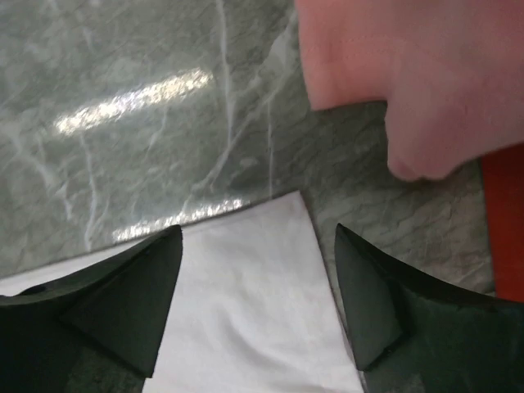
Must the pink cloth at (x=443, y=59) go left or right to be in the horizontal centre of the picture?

left

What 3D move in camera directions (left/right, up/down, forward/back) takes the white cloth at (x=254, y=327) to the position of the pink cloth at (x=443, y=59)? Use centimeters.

right 5.4cm; up 12.0cm; back 12.6cm

